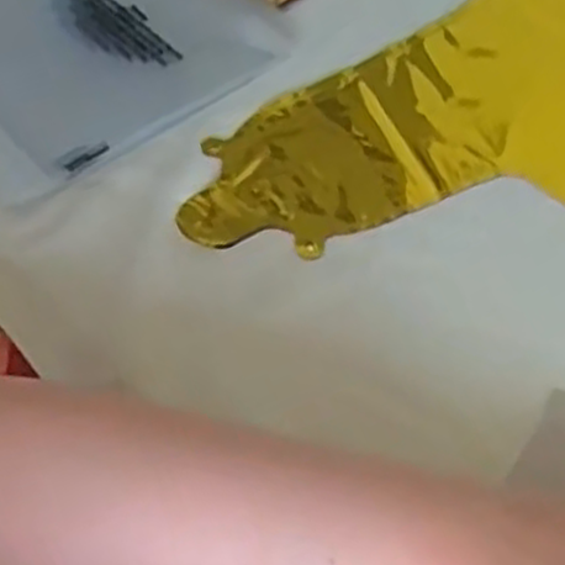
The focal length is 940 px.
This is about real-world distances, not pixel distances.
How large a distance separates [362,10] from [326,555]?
1.312 feet

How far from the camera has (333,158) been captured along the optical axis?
0.536 metres

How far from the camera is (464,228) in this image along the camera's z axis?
49.0 cm

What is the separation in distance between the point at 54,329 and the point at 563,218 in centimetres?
27.2

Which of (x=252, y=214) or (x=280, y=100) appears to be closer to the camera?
(x=252, y=214)

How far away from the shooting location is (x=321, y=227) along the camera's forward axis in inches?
19.52

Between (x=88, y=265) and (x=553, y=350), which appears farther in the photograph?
(x=88, y=265)

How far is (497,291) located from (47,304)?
233 mm

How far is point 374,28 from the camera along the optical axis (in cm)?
60.9

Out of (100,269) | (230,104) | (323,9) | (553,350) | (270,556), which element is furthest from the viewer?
(323,9)

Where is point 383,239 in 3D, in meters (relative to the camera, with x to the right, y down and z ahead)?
(0.052, -0.022, 0.488)

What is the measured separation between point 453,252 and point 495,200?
0.137 ft

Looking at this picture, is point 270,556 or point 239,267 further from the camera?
point 239,267

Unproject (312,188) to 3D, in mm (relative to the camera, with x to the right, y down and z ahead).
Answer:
(17, -53, 522)

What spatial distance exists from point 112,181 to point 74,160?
0.98 inches

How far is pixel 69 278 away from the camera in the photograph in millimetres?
496

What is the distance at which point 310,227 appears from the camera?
1.628ft

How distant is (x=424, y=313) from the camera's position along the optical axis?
17.99 inches

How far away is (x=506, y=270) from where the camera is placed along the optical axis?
47.3 centimetres

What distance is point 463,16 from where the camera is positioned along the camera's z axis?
1.957ft

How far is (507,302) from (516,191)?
7.4 cm

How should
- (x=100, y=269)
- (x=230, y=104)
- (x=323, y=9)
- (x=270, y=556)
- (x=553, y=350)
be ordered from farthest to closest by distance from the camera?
(x=323, y=9), (x=230, y=104), (x=100, y=269), (x=553, y=350), (x=270, y=556)

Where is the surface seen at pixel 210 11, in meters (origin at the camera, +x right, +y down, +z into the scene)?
(-0.049, -0.182, 0.623)
